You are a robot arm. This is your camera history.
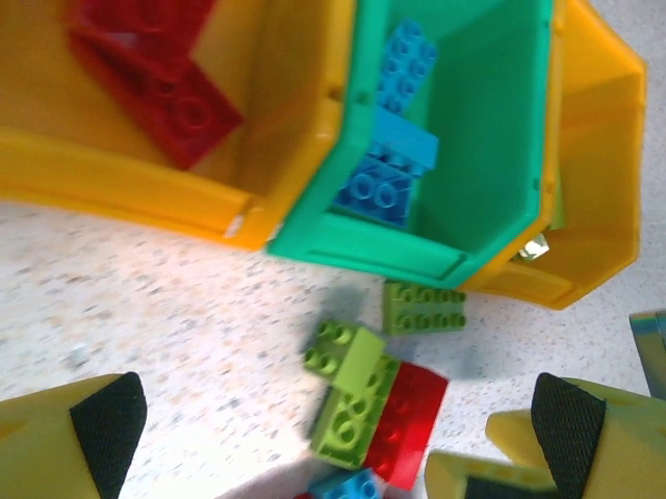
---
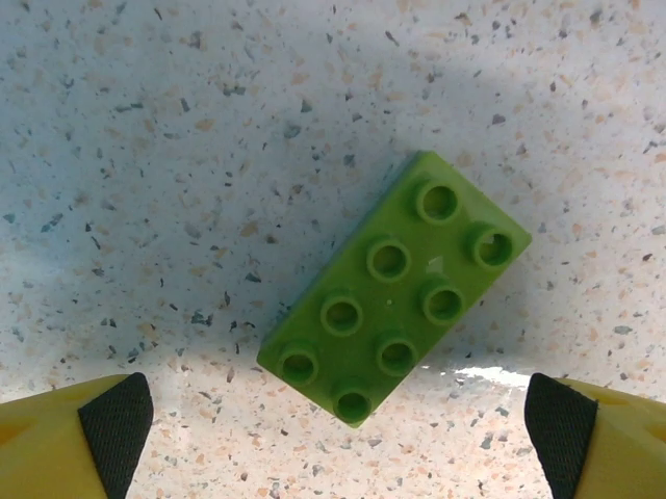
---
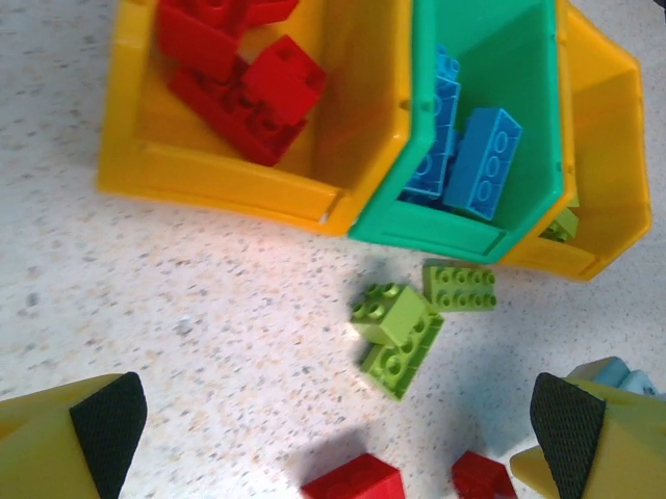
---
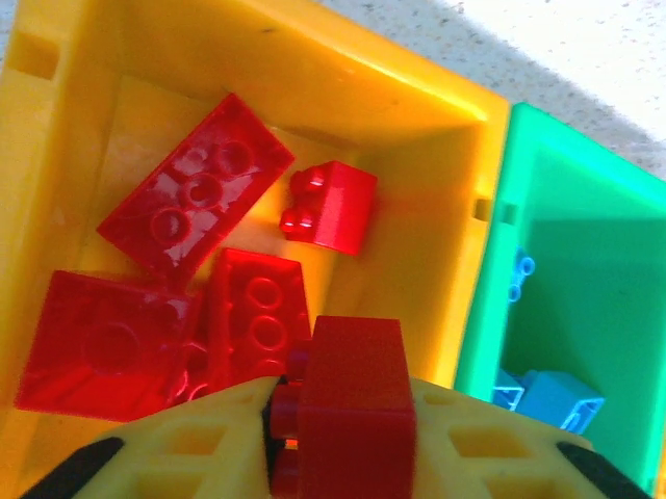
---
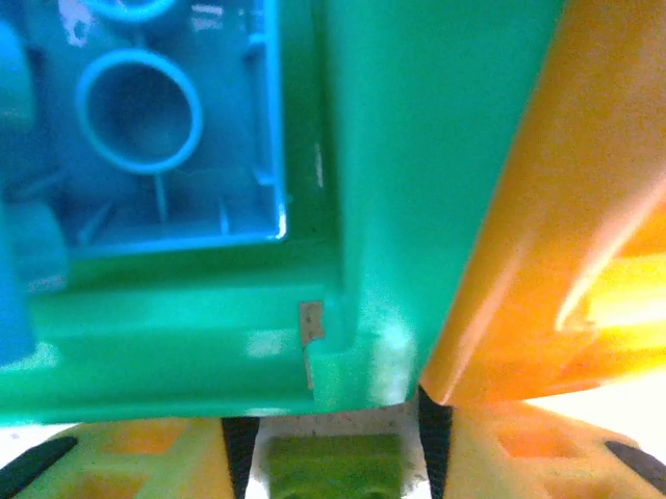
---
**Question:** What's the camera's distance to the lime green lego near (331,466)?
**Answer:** About 90 millimetres from the camera.

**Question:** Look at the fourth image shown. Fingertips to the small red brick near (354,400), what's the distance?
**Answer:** Around 28 millimetres to the small red brick near (354,400).

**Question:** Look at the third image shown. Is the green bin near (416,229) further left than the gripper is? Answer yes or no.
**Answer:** No

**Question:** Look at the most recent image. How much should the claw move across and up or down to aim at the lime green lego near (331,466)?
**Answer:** Go 1 millimetre left and 12 millimetres down.

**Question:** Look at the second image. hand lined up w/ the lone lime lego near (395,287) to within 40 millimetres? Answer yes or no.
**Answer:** Yes

